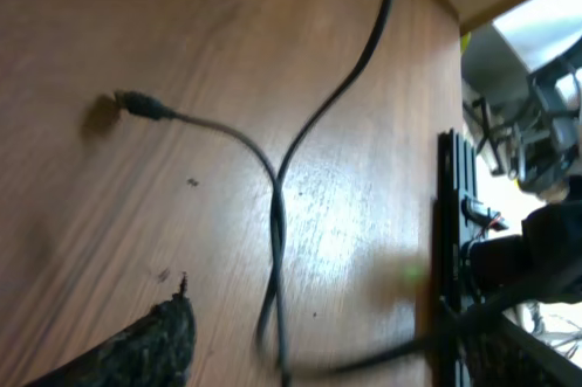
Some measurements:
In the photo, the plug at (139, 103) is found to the left of the gripper.
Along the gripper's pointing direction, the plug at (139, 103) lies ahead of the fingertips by 18.4 centimetres.
